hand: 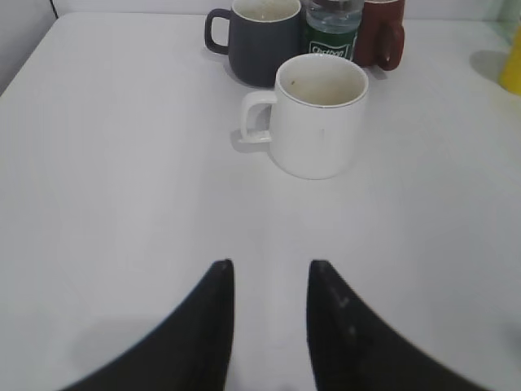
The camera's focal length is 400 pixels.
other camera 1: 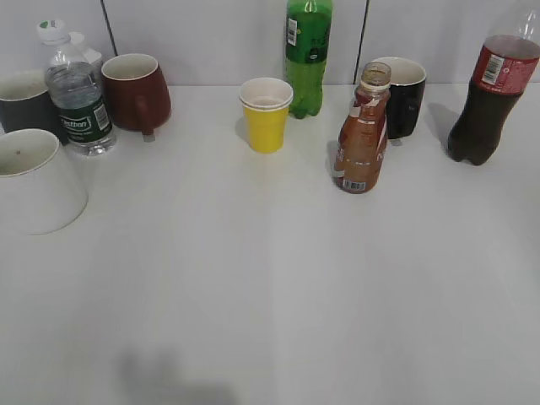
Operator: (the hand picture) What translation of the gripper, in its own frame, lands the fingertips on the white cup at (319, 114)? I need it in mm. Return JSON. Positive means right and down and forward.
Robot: {"right_mm": 44, "down_mm": -9, "forward_mm": 229}
